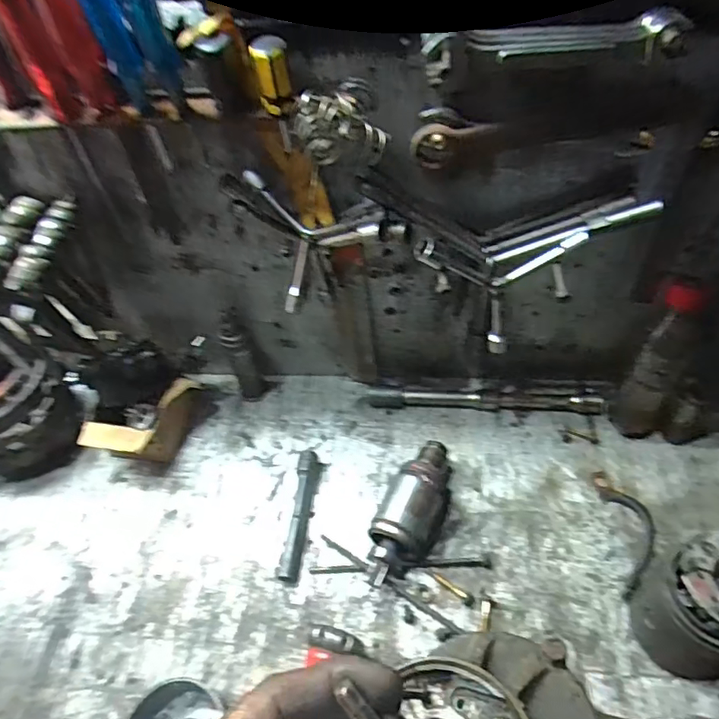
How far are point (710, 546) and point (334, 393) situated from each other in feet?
1.31

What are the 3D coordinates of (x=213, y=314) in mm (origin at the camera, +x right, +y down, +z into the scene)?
(-155, -48, 595)

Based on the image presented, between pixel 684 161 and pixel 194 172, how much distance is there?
0.40 meters

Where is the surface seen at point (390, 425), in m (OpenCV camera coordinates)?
(0.035, 0.074, 0.632)

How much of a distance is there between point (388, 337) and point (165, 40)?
1.174ft

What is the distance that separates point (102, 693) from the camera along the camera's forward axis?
48.0 centimetres

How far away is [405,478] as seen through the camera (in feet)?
1.78

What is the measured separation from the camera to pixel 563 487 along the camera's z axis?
563 millimetres

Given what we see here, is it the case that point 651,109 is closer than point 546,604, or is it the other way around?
point 651,109

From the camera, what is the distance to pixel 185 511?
0.59 meters

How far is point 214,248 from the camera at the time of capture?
0.54 meters

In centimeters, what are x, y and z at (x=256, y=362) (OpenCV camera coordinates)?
(-11.8, 0.3, 64.2)

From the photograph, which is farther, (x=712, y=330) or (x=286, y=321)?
(x=286, y=321)

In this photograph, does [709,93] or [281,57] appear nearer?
[281,57]

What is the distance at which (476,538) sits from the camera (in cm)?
53.7

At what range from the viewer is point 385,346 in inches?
24.90

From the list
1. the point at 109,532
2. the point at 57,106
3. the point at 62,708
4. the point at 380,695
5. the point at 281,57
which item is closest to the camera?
the point at 380,695

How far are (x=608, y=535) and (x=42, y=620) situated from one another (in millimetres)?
538

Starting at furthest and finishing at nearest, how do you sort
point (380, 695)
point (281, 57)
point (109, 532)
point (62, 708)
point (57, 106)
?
point (109, 532)
point (62, 708)
point (57, 106)
point (281, 57)
point (380, 695)

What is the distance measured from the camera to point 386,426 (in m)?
0.63

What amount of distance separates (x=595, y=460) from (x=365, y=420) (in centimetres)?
24.7

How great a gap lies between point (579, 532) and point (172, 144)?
496 millimetres

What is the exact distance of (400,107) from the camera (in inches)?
16.53
